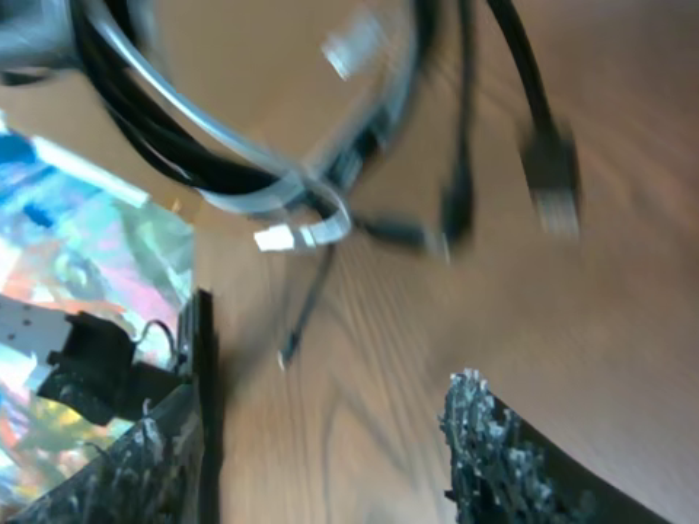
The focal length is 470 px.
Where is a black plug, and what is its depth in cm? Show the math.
Position in the image: (551, 169)
Opposite edges: (528, 186), (579, 179)
Size in pixels = √((579 − 528)² + (186 − 179)²) = 51 px
Actual size ≈ 2.9 cm
Distance = focal length × actual size ÷ size in pixels = 470 × 2.9 ÷ 51 = 26.7 cm
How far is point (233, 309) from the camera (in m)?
0.60
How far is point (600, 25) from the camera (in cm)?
30.3
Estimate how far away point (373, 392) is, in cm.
32.1
